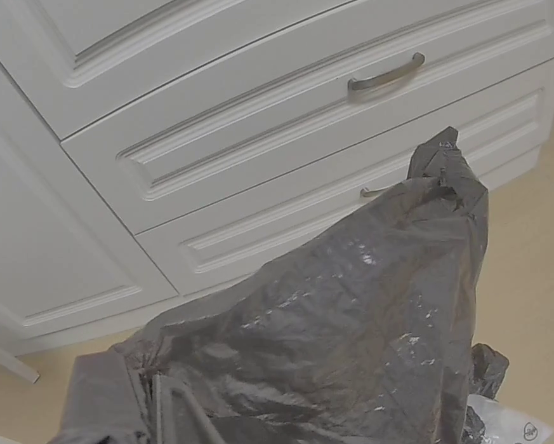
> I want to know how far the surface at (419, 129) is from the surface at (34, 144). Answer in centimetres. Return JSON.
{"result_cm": 52.6}
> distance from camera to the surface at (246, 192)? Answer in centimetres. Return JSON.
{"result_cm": 46.7}
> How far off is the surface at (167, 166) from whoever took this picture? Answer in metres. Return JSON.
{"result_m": 0.395}
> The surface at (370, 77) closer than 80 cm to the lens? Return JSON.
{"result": true}
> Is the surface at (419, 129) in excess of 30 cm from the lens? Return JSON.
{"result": true}
